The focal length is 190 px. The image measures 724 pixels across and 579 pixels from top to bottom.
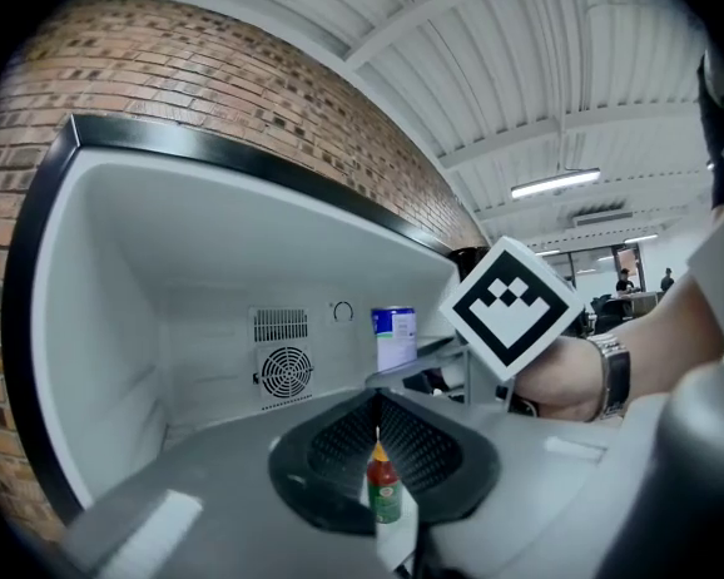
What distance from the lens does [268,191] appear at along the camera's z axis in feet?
0.29

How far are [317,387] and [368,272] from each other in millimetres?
215

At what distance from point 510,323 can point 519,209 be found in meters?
3.83

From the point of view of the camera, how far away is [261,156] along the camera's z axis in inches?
3.36

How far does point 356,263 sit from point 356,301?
18.1cm

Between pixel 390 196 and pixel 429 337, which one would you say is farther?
pixel 390 196

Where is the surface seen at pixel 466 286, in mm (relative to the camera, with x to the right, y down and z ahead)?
(66, -2, 110)

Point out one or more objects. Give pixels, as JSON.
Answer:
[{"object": "bottle", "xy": [383, 488]}]

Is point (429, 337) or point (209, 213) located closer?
point (209, 213)

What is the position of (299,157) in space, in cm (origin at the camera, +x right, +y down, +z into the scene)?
(-20.8, -43.9, 54.6)

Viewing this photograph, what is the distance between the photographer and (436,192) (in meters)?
1.44

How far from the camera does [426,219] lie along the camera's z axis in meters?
1.19

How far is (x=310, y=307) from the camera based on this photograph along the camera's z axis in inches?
12.58

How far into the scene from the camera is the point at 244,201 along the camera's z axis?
0.290 feet

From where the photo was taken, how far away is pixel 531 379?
0.09 metres

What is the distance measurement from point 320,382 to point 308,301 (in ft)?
0.47

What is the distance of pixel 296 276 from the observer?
0.807 feet

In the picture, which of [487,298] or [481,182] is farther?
[481,182]
